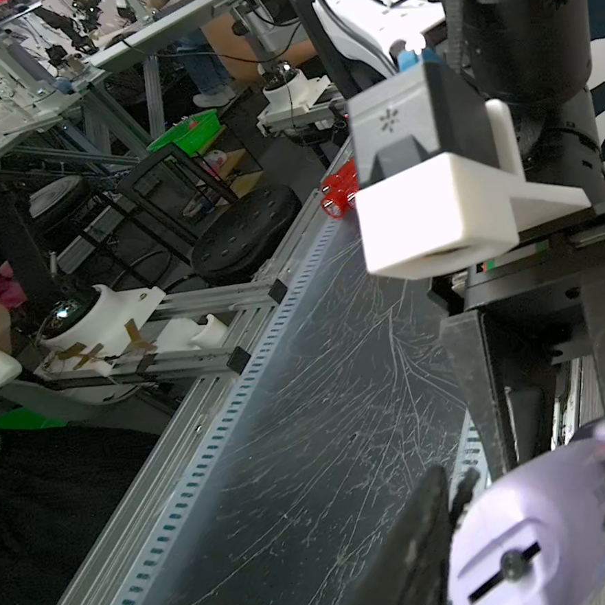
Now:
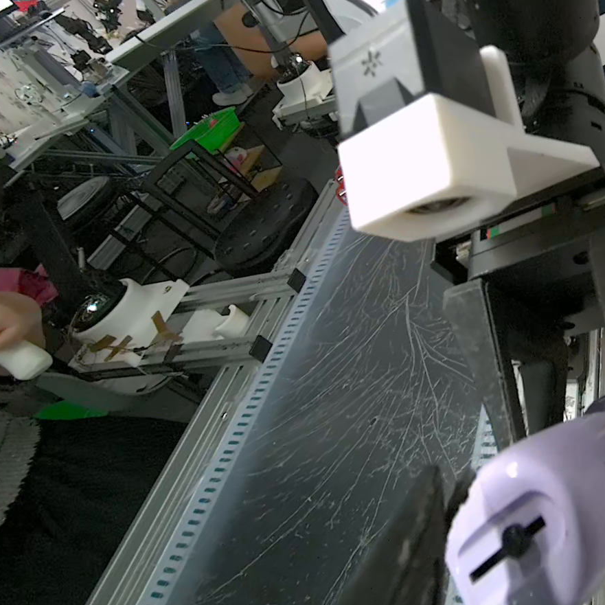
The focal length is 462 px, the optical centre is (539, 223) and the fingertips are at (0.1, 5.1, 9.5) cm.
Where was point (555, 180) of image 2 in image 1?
[549, 219]
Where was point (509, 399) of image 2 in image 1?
[501, 426]
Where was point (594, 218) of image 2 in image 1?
[585, 257]
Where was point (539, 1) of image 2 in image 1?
[537, 50]
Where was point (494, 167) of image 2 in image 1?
[499, 218]
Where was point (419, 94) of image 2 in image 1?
[435, 152]
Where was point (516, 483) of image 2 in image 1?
[514, 510]
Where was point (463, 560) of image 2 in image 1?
[463, 582]
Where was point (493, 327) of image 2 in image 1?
[488, 357]
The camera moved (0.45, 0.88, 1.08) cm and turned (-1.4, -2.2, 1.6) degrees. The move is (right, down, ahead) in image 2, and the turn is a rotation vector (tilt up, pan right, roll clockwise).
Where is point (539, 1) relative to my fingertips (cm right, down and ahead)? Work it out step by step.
Same point in image 1: (537, 50)
Lens distortion: small
Without the rotation = (537, 50) rotated by (1.4, 2.2, -1.6) degrees = (550, 37)
Shift in y = 37 - 1 = 36 px
Pixels from centre = 37 - 223 = -186 px
Depth = (focal length * move down - pixels from centre * move ahead) / shift = (462 * 0.88 - (-186) * 1.08) / 36 = (406.56 - (-200.88)) / 36 = 607.44 / 36 = 16.9 cm
Right of the camera ~ 0.0 cm
Down from the camera ~ -7.6 cm
Offset = (right, down, depth) - fingertips = (0.0, -7.6, 16.9) - (0.1, 5.1, 9.5) = (-0.1, -12.7, 7.4) cm
Between the fingers? no
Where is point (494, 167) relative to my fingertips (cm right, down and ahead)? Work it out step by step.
Same point in image 1: (499, 218)
Lens distortion: small, but non-square pixels can throw off triangulation
Depth by eye ~ 11.5 cm
Right of the camera = (x - centre x) * depth / focal length = (494 - 539) * 11.5 / 462 = -1.1 cm
Down from the camera = (y - centre y) * depth / focal length = (167 - 223) * 11.5 / 462 = -1.4 cm
Offset = (right, down, depth) - fingertips = (-1.1, -1.4, 11.5) - (0.1, 5.1, 9.5) = (-1.2, -6.5, 2.0) cm
Between the fingers? no
